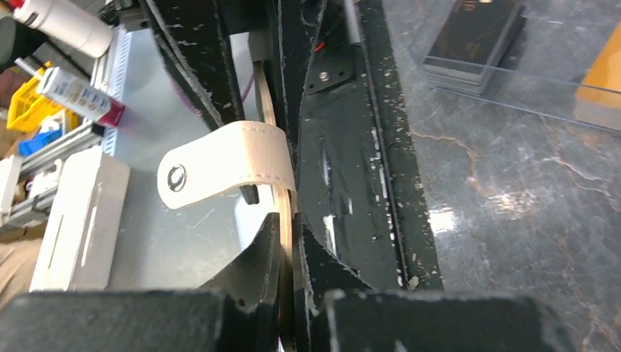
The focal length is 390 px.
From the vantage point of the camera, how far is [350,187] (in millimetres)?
409

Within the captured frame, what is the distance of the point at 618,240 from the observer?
0.288 meters

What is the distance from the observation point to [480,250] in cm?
33.0

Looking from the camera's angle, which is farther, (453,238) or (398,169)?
(398,169)

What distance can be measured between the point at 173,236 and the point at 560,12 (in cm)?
50.1

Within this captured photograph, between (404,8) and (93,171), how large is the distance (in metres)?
0.485

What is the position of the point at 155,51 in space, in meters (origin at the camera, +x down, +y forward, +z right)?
(-0.232, 0.704, -0.290)

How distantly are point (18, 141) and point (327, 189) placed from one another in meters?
3.092

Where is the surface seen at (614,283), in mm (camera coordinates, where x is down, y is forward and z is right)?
(76, 281, 214)

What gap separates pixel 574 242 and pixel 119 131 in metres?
0.676

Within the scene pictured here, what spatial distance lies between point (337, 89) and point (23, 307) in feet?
1.462

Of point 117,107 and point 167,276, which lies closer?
point 167,276

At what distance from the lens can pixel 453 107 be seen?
0.383 meters

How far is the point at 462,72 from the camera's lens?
13.64 inches

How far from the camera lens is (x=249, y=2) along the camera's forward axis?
0.154 meters

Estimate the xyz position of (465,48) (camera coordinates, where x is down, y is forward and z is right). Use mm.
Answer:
(-113, 347, 137)

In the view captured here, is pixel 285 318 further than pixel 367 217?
No

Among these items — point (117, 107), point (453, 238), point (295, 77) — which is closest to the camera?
point (295, 77)

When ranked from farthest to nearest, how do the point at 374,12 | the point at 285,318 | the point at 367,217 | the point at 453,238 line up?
1. the point at 374,12
2. the point at 367,217
3. the point at 453,238
4. the point at 285,318

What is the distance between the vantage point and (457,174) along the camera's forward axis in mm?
360

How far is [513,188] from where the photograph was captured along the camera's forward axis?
1.093 ft

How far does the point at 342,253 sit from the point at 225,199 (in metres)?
0.179

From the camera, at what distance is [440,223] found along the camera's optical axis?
0.353 metres
